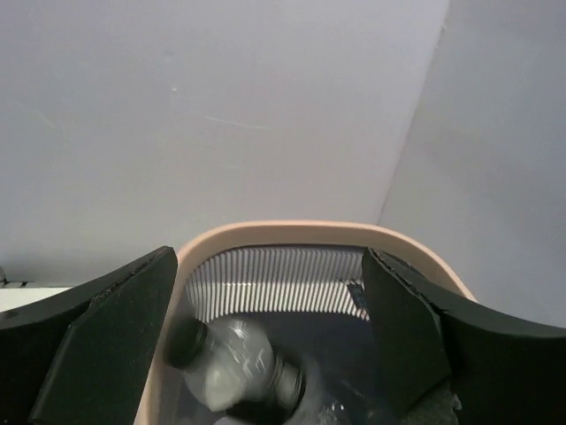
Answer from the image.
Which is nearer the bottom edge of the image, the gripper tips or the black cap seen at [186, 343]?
The black cap seen at [186, 343] is nearer the bottom of the image than the gripper tips.
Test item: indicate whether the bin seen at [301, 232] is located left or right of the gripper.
To line up with the bin seen at [301, 232], the gripper must shift right.
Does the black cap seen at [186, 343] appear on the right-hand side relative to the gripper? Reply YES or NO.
NO
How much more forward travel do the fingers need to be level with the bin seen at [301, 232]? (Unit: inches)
The approach depth from the fingertips to the bin seen at [301, 232] is about 5.1 in.
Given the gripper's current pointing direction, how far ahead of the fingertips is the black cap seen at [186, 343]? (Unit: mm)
Depth-wise, along the approach, the black cap seen at [186, 343] lies in front of the fingers by 8 mm.
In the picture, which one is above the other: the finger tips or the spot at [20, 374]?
The finger tips appear above the spot at [20, 374] in the picture.
